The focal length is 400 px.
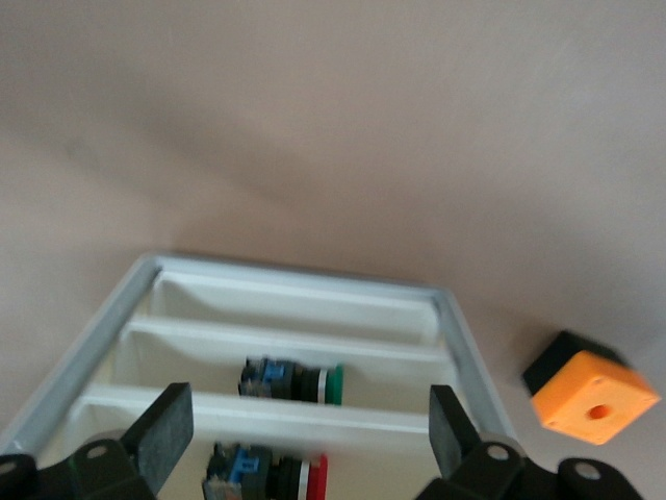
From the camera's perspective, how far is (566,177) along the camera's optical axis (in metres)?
0.332

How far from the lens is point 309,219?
0.357m

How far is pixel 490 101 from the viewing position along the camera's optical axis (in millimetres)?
305

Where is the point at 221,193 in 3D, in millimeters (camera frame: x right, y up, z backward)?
(-99, 53, -347)

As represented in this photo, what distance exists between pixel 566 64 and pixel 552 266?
0.175 metres

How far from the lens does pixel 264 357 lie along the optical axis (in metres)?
0.318

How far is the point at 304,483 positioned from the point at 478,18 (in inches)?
13.10

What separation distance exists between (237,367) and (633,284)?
1.224 ft

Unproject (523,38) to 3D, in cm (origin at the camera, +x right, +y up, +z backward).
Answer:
(13.3, 15.3, -28.3)

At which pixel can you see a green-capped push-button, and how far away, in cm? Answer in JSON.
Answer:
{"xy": [292, 380], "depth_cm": 30.7}

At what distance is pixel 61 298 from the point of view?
40.8 cm

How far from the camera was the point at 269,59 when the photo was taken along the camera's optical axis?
29.4 cm

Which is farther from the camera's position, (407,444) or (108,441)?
(407,444)

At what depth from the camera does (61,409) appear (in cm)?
22.8

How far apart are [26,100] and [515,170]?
1.290ft

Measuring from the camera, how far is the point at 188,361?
0.319 metres

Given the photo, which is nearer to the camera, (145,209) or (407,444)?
(407,444)
